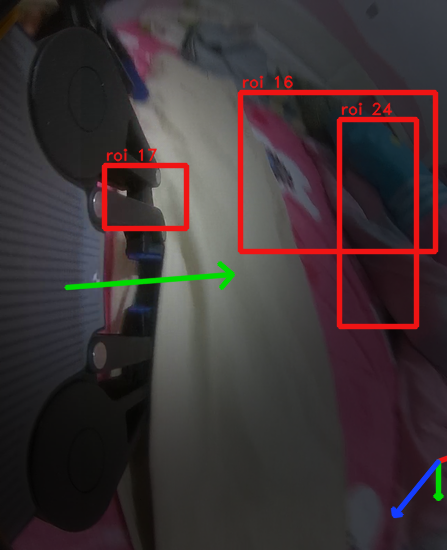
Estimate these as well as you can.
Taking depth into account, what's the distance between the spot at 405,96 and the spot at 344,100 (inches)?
about 15.0 inches
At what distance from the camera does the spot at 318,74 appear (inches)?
about 28.9 inches
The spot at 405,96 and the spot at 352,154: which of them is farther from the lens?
the spot at 405,96
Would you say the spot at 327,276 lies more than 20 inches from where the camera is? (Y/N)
N
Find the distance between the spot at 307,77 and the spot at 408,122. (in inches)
about 24.2 inches
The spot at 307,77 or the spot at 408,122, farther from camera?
the spot at 408,122
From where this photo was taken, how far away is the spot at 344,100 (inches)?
about 32.3 inches
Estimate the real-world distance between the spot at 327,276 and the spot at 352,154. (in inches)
about 14.9 inches
